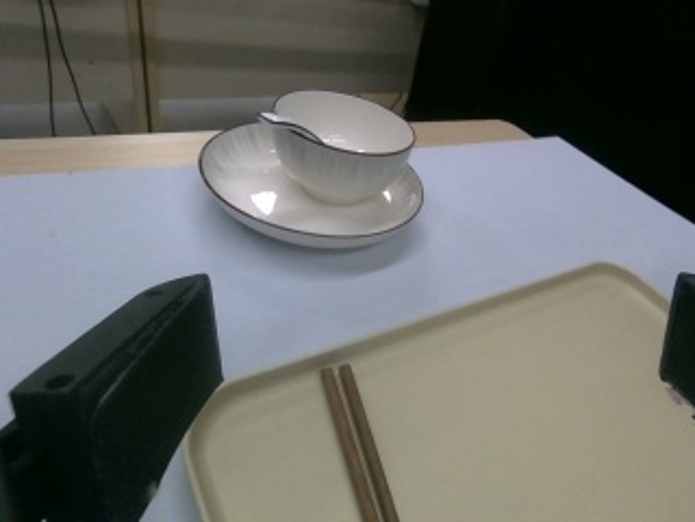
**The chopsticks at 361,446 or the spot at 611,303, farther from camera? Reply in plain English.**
Of the pair the chopsticks at 361,446 and the spot at 611,303, the one farther out is the spot at 611,303.

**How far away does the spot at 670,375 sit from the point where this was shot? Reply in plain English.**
From the lens, the spot at 670,375 is about 8.2 centimetres away.

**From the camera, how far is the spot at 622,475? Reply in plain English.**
The depth of the spot at 622,475 is 25.0 centimetres.

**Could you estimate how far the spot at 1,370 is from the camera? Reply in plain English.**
Measured from the camera, the spot at 1,370 is 24.6 centimetres away.

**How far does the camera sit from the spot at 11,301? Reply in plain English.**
The camera's distance to the spot at 11,301 comes out to 28.0 centimetres.

